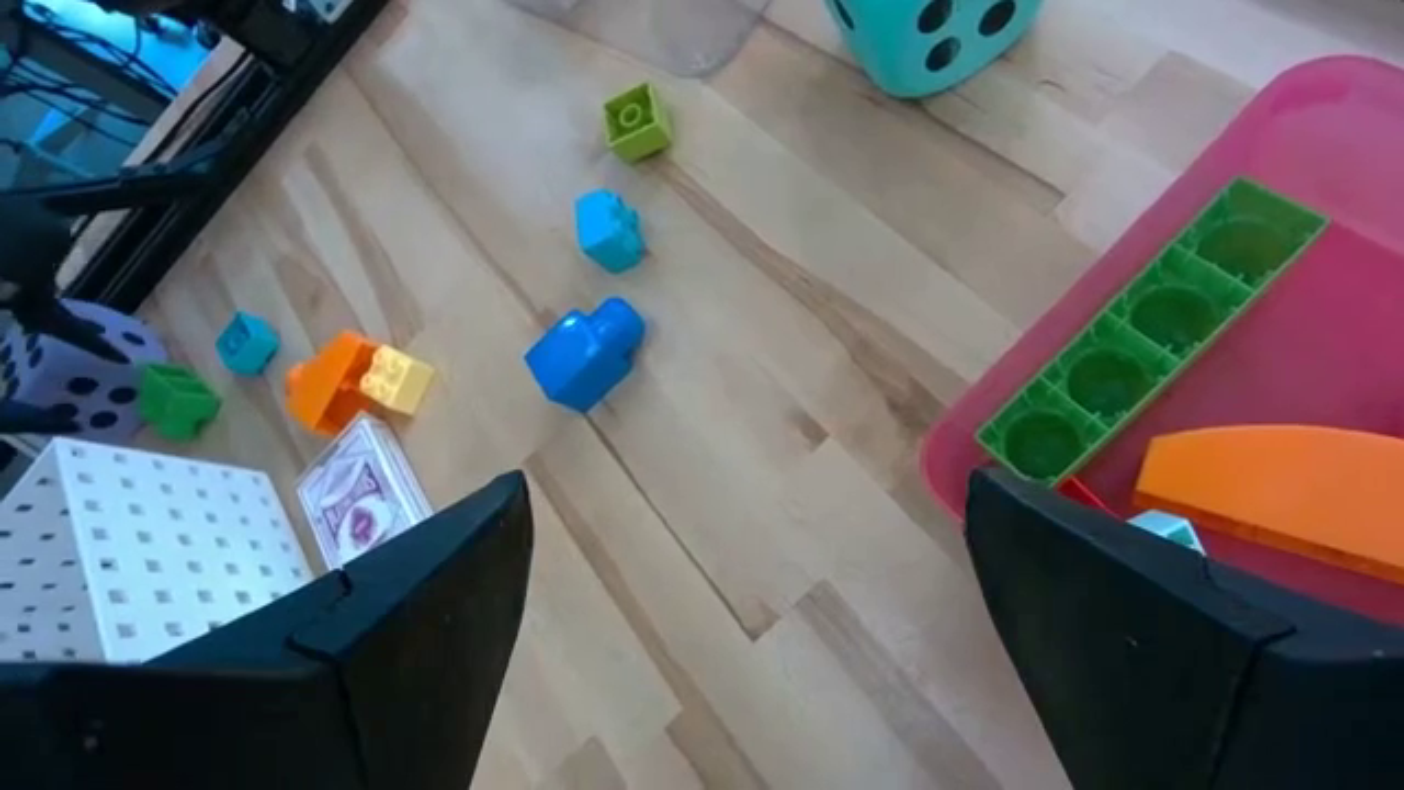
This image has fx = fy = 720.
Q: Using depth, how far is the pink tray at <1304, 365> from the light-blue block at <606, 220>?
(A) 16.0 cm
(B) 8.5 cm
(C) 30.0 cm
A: C
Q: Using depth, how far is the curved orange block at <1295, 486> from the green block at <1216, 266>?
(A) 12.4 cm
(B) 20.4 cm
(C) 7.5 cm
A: C
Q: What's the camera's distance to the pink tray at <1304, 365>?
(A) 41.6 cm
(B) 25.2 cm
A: B
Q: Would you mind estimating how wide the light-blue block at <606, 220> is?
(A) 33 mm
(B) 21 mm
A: A
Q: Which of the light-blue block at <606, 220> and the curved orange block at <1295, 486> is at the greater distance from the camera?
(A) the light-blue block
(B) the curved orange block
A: A
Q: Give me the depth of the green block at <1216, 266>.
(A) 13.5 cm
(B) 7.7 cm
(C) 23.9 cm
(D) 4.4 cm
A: C
